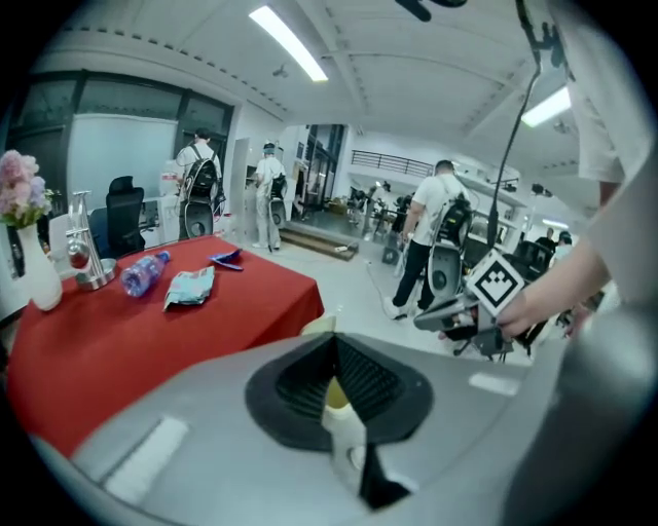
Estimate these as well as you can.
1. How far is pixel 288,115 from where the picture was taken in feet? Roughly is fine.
9ft
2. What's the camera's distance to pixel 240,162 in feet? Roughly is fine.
7ft
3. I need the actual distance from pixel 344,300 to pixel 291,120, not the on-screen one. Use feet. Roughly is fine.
13ft
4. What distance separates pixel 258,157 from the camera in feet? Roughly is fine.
8ft
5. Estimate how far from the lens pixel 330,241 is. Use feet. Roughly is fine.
10ft
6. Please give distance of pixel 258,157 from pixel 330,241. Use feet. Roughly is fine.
7ft
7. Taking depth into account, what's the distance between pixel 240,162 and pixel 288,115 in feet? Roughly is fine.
6ft
